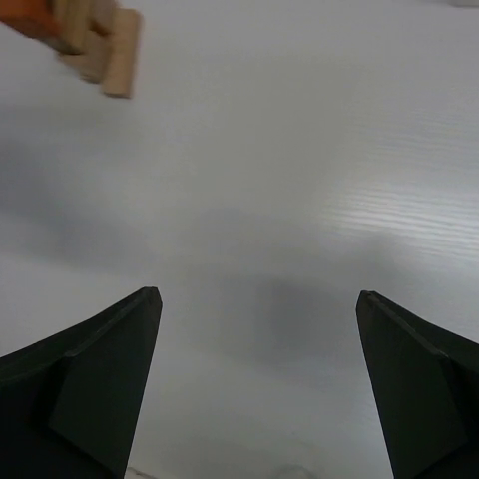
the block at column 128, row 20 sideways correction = Left 11.4 centimeters
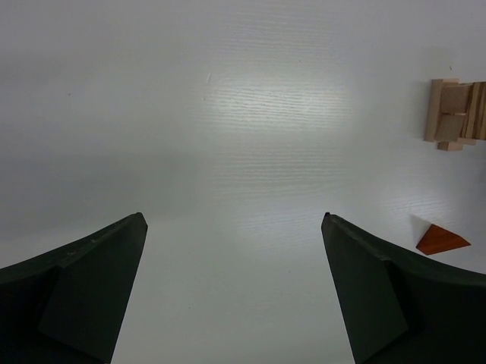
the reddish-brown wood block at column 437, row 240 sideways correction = Right 27.0 centimeters
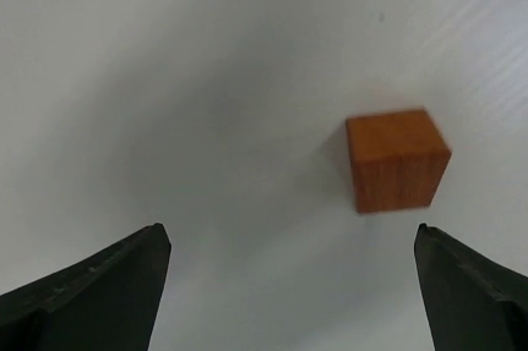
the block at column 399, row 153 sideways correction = Right 3.4 centimeters
